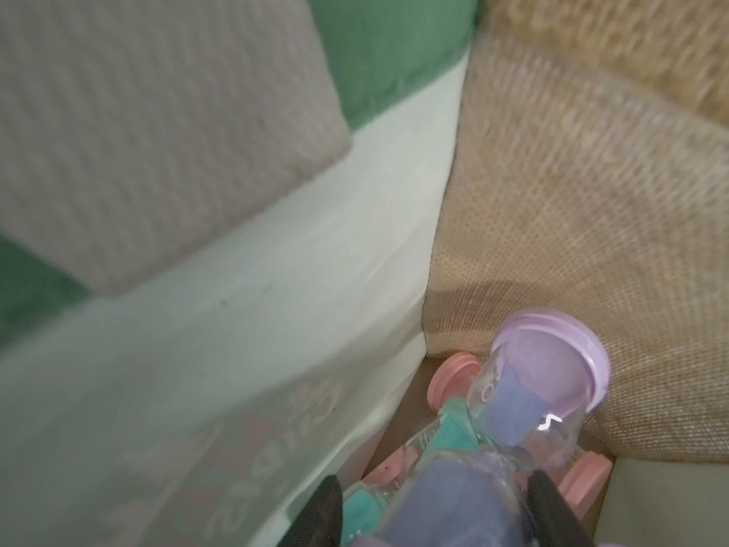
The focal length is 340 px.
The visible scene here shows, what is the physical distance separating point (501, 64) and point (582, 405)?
125 mm

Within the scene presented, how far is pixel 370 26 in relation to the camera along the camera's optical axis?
0.054 m

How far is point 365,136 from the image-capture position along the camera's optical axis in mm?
65

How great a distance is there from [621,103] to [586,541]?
79mm

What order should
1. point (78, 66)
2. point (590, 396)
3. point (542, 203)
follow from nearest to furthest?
point (78, 66) < point (542, 203) < point (590, 396)

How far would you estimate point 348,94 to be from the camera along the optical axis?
58mm

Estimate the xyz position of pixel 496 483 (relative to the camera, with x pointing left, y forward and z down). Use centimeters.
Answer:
(-3.1, 7.4, 4.6)

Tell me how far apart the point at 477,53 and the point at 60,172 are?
72mm

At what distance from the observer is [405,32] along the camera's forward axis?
0.058 meters

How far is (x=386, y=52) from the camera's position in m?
0.058

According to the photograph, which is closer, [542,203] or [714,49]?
[714,49]

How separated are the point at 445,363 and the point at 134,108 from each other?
212 millimetres

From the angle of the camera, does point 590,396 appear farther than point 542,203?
Yes

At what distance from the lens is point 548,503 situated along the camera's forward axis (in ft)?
0.236

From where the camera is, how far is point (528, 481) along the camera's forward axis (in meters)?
0.082

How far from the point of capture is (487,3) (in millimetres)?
63

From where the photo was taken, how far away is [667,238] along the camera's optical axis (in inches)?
2.85

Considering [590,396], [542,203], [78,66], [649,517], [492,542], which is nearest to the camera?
[78,66]

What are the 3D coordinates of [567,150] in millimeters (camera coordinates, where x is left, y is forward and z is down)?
(-45, 71, -26)

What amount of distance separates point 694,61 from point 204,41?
74 mm

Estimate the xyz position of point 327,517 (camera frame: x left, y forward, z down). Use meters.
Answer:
(0.008, 0.081, 0.055)

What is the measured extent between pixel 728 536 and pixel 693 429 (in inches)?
1.70

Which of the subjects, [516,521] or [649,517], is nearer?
[516,521]
